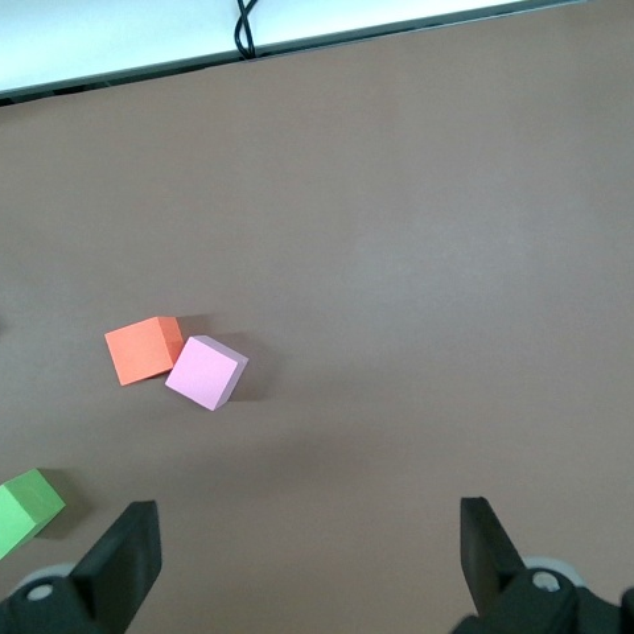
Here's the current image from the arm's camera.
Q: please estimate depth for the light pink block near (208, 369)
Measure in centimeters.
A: 54.4 cm
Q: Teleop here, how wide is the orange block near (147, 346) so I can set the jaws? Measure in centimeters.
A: 7.6 cm
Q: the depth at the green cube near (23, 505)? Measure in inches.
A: 22.0 in
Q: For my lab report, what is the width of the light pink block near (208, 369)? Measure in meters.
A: 0.067 m
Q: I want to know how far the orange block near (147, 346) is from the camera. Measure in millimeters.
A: 549 mm
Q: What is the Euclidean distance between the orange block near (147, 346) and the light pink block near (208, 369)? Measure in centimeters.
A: 7.2 cm
